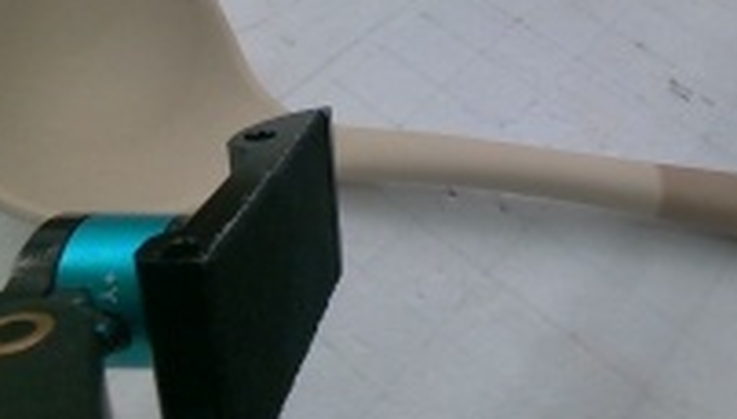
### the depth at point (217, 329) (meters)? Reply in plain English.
Point (217, 329) sits 0.077 m from the camera.

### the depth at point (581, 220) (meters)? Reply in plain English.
Point (581, 220) sits 0.210 m from the camera.

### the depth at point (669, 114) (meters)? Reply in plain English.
Point (669, 114) sits 0.229 m from the camera.

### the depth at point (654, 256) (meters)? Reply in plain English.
Point (654, 256) sits 0.203 m from the camera.

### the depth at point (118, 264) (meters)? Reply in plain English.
Point (118, 264) sits 0.085 m from the camera.

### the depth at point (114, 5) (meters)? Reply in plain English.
Point (114, 5) sits 0.210 m from the camera.

